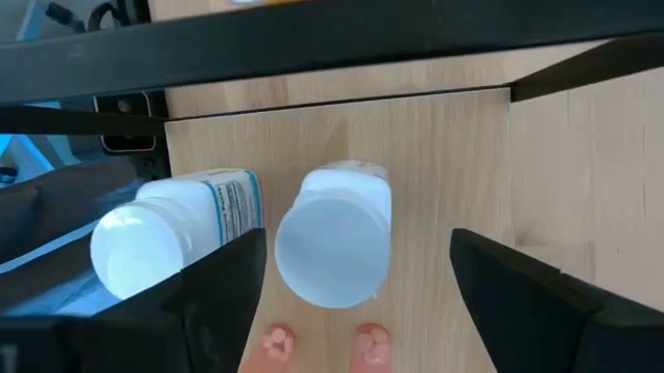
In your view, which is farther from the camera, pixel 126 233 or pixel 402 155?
pixel 402 155

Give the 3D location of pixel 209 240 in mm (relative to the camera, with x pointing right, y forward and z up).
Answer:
(-50, 139, -23)

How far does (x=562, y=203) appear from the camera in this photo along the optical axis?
21.6 cm

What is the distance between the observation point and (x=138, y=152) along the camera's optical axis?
0.749 ft

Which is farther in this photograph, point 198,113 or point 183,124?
point 198,113

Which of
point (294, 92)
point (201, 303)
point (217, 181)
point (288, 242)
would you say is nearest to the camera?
point (201, 303)

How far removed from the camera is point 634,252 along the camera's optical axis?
0.699 ft

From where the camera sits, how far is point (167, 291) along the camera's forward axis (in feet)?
0.213

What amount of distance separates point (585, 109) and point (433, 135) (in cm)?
10.7

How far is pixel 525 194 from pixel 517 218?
17mm

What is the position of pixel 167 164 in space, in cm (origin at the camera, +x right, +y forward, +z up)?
(-12.2, 25.2, 1.5)

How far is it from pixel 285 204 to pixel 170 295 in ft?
0.450

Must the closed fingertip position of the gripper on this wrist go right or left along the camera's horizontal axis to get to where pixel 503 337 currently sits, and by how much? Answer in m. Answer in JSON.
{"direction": "right", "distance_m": 0.031}

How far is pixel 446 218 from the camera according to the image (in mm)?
186

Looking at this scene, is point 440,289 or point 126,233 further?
point 440,289

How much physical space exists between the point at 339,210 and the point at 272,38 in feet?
0.211

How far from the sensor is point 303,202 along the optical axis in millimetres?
111

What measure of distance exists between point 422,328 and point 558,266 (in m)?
0.105

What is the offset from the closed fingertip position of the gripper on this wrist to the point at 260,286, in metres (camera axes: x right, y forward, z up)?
(-0.031, -0.011, -0.011)

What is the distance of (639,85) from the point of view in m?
0.199

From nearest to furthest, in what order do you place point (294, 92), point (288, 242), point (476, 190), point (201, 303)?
point (201, 303) → point (288, 242) → point (476, 190) → point (294, 92)

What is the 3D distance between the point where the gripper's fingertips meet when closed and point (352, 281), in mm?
14

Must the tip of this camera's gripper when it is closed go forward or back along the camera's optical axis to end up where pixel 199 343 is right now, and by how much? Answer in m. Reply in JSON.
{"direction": "back", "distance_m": 0.047}

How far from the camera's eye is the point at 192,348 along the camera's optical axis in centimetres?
6.0

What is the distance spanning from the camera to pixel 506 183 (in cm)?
17.9

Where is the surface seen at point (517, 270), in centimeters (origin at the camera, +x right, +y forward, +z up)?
(4.2, 7.4, -1.9)
